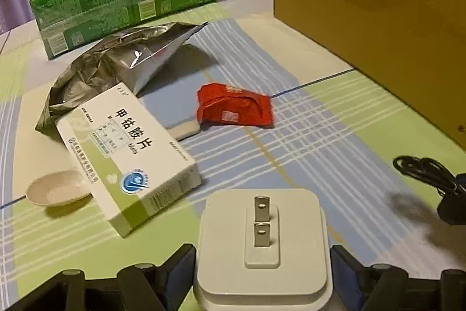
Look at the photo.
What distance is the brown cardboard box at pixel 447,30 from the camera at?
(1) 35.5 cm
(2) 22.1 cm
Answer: 2
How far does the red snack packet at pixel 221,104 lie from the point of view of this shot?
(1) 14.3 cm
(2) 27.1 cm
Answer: 2
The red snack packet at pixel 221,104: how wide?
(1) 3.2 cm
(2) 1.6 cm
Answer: 1
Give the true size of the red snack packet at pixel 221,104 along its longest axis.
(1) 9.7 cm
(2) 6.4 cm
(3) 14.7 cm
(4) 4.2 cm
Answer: 2
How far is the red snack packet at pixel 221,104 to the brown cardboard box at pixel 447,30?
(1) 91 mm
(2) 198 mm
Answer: 2
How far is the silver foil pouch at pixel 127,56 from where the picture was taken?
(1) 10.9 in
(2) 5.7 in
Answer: 1
